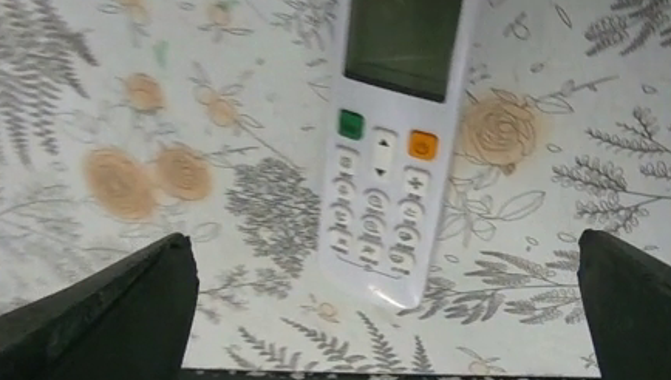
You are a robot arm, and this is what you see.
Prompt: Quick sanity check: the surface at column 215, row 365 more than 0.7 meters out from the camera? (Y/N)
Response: N

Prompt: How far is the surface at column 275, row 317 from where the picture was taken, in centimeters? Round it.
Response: approximately 33 centimeters

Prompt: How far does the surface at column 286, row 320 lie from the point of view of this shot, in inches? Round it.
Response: approximately 13 inches

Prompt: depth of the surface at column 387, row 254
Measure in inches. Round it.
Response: approximately 10 inches

